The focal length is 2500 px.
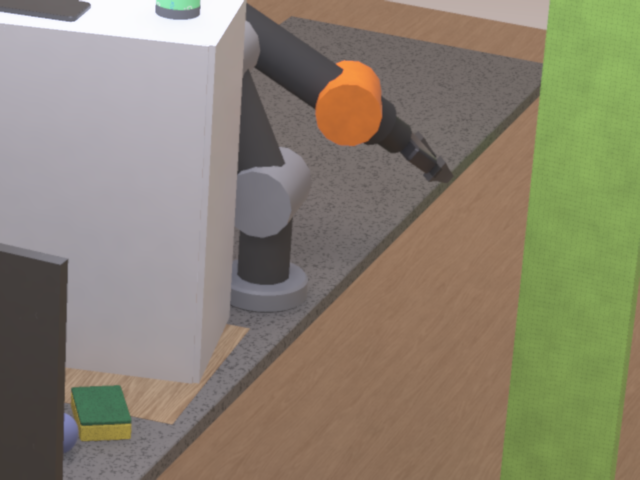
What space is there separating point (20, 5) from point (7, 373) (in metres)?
0.66

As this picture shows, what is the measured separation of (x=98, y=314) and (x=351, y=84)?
57.3 centimetres

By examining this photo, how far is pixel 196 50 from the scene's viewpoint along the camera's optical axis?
3.36 metres

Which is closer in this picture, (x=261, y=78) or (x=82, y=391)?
(x=82, y=391)

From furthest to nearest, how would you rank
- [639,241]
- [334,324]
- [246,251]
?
[334,324], [639,241], [246,251]

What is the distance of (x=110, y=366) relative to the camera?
3570 millimetres

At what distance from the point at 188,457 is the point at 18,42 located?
198.7 centimetres

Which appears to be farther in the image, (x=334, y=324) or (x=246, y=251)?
(x=334, y=324)

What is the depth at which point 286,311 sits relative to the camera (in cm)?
380.4

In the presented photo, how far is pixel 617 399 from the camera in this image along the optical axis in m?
4.76

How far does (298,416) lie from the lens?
5448mm

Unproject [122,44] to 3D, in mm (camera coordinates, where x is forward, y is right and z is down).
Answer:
(3378, -266, -264)

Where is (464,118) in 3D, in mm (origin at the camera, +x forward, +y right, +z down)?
(4627, 267, -224)

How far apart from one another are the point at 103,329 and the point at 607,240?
1.39m

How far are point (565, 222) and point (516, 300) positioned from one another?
1.42m

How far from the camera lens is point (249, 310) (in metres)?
3.79

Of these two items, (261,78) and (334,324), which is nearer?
(261,78)

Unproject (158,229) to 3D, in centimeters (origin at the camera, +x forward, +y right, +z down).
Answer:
(347.5, -22.4, -1.5)

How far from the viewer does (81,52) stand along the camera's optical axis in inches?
133.52

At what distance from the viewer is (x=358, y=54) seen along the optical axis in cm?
492.1

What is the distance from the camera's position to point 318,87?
3859 mm

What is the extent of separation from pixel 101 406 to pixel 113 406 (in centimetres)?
1.6

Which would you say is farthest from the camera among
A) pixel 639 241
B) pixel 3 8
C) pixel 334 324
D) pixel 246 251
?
pixel 334 324
